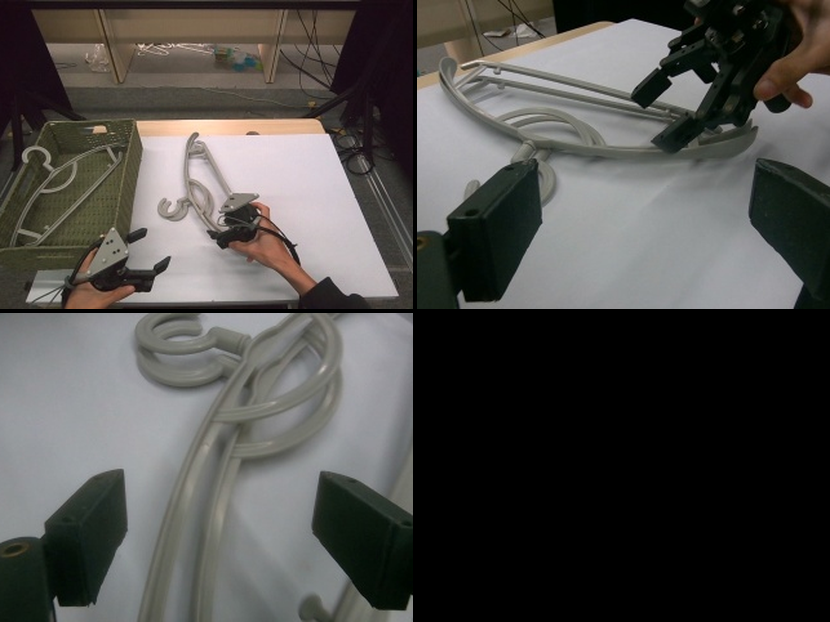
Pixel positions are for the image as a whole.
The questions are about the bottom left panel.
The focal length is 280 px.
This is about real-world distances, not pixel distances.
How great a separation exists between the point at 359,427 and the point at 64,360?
0.192m

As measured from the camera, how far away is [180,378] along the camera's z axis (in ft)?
0.568

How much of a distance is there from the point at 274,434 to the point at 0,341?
0.193 meters

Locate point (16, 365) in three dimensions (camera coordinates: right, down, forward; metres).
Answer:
(-0.124, -0.067, 0.175)

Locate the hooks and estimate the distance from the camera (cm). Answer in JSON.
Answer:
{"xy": [180, 352], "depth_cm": 17.8}

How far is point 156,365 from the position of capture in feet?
0.589

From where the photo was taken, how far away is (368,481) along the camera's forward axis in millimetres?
155

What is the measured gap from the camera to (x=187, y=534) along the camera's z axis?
0.134 m

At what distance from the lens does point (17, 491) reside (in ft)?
0.450

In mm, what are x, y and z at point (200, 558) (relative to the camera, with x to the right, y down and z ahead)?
(-3, 41, 126)

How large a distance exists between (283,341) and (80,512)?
0.565 feet

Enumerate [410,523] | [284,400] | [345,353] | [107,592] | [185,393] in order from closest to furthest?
[410,523]
[107,592]
[284,400]
[185,393]
[345,353]

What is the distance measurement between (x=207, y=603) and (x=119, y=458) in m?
0.085

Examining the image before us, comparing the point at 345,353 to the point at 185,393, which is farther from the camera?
the point at 345,353

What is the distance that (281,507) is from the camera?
5.68 inches

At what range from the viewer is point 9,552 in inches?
2.39

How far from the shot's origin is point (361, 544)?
7.9 centimetres

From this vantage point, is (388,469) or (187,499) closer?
(187,499)
